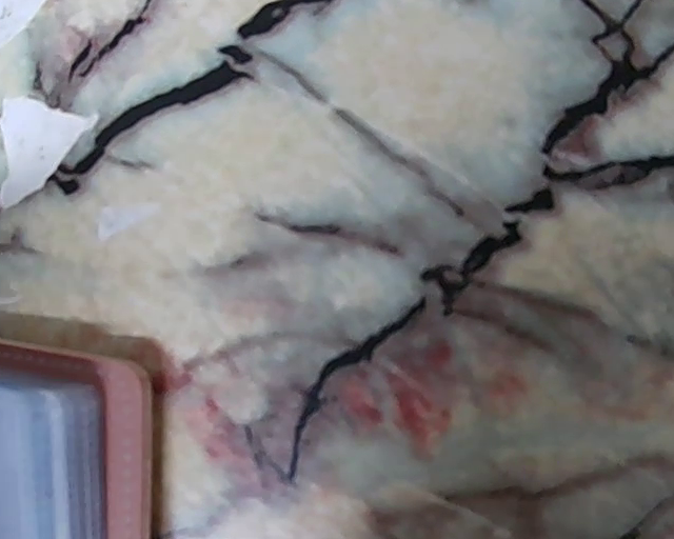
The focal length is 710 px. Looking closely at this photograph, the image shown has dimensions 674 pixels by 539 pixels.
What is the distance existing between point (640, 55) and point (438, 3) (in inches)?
1.38

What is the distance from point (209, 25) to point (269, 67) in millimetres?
15

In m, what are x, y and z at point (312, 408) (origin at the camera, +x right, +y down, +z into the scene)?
(-0.004, 0.024, 0.121)

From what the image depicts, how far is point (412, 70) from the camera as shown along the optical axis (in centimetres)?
11.4

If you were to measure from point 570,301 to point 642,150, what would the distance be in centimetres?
2.8

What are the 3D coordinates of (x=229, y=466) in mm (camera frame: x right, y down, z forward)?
(-19, 36, 126)

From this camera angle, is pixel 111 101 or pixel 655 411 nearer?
pixel 655 411

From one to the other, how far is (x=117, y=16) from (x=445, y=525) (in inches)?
4.41

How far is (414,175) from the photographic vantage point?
0.378 ft

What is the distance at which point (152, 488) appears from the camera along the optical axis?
5.11 inches

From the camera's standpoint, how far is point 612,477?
0.109 metres

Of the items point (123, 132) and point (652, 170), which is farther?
point (123, 132)

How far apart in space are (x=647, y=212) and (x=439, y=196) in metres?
0.035

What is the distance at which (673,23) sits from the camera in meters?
0.103

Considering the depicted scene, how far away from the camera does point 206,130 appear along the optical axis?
12.3 cm

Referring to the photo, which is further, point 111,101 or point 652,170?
point 111,101

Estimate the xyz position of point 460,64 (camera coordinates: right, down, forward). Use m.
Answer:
(0.021, -0.034, 0.112)

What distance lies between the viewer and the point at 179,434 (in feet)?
0.419

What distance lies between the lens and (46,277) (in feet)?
0.436

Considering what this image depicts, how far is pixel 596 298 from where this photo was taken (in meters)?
0.109
